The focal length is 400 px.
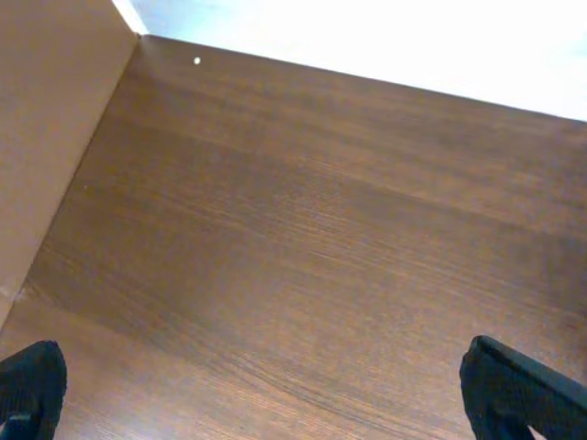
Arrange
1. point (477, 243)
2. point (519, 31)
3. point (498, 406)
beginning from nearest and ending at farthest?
point (498, 406)
point (519, 31)
point (477, 243)

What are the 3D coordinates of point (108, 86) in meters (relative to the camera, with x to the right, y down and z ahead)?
(-0.278, -0.201, 0.578)

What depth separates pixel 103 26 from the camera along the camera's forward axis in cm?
53.5

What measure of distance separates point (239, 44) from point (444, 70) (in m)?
0.283

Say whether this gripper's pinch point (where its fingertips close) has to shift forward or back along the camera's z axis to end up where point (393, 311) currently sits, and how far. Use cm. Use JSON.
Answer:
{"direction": "forward", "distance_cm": 36.6}

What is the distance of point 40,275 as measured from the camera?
52.2cm

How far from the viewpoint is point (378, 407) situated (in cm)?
43.4

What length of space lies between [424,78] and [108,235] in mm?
465

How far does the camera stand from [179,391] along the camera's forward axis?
46.1cm

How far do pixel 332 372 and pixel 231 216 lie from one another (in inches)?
8.83

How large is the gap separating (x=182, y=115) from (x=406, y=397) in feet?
1.522

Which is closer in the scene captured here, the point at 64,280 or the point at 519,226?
the point at 519,226

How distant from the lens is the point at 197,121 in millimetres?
561

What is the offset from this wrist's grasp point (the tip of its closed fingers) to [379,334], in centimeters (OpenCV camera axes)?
(10.3, 9.6, 36.0)

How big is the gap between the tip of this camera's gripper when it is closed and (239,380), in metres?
0.397

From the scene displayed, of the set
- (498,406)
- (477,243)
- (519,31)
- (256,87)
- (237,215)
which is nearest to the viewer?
(498,406)

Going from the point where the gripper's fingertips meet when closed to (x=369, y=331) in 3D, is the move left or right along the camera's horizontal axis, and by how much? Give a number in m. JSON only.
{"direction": "right", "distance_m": 0.093}

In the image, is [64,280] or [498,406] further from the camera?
[64,280]

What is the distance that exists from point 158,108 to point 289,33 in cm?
21.7

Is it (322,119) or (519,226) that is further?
(322,119)

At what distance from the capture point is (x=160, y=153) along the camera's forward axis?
0.553m

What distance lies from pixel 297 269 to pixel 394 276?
0.114 meters

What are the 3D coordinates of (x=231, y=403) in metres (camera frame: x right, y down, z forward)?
(-0.071, 0.212, 0.451)

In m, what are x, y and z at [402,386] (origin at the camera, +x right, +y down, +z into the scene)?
(0.119, 0.182, 0.437)

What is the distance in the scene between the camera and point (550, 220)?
470 millimetres

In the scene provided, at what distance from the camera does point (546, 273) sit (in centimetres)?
45.5

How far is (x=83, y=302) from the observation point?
19.87 inches
